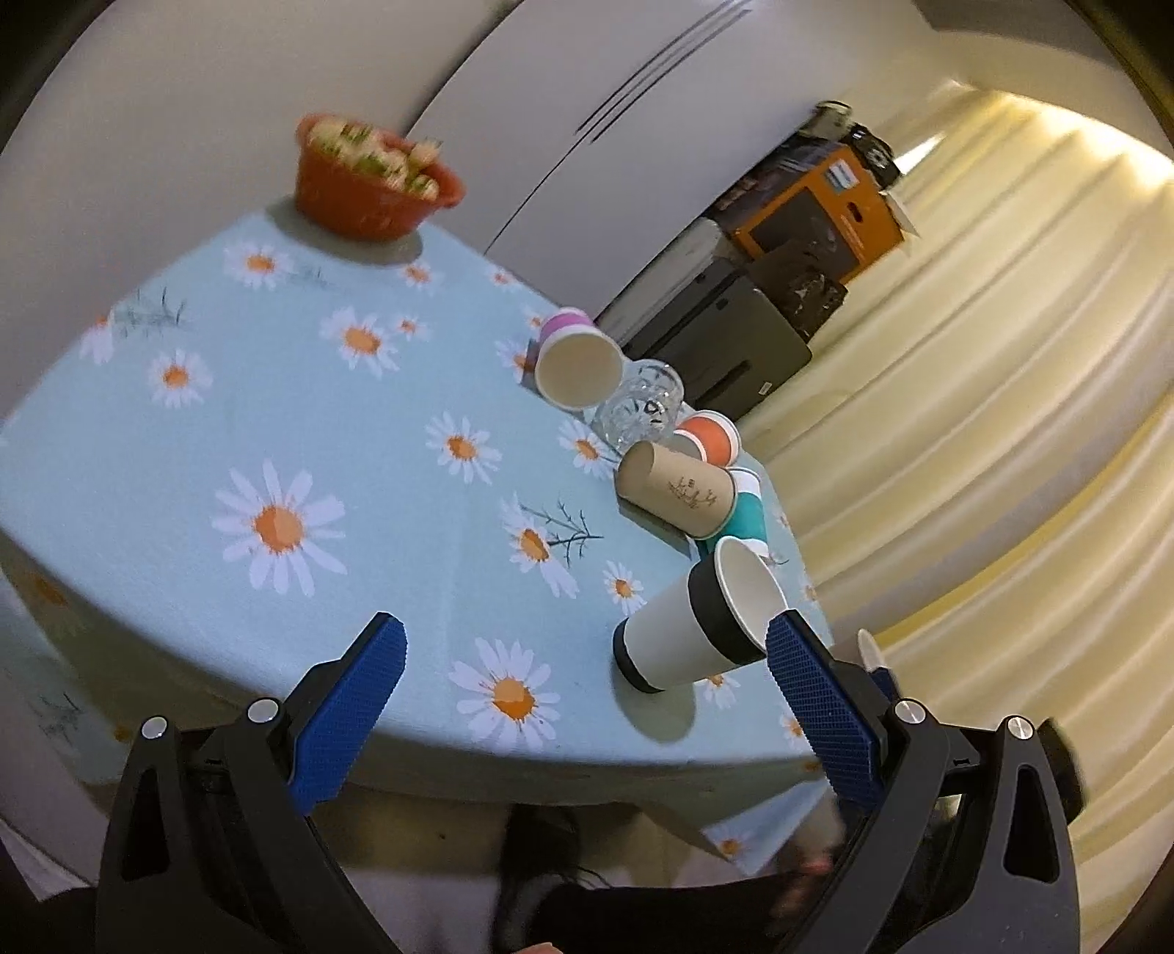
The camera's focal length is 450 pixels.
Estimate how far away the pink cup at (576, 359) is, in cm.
38.7
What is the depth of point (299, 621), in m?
0.149
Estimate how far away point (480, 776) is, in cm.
21.9
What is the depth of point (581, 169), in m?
1.254
